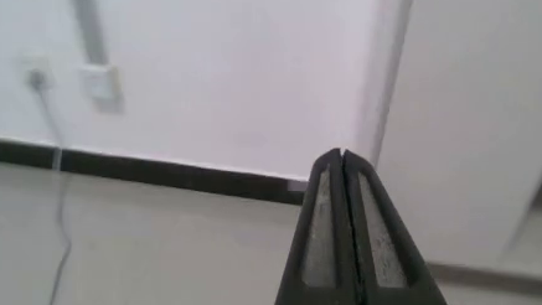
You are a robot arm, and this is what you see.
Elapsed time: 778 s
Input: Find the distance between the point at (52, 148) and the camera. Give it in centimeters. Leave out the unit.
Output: 85.3
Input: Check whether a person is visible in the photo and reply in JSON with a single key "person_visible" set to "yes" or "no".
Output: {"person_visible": "no"}
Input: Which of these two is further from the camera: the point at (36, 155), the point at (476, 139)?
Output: point at (36, 155)
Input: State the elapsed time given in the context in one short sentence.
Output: The elapsed time is 778 s.
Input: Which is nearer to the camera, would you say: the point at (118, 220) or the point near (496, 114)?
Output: point near (496, 114)
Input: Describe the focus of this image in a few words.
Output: Blurry background, sharper gripper
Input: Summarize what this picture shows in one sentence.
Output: A dark gripper with grey pads points toward a pale floor and a white wall with a black baseboard, with a cord hanging from an outlet on the left.
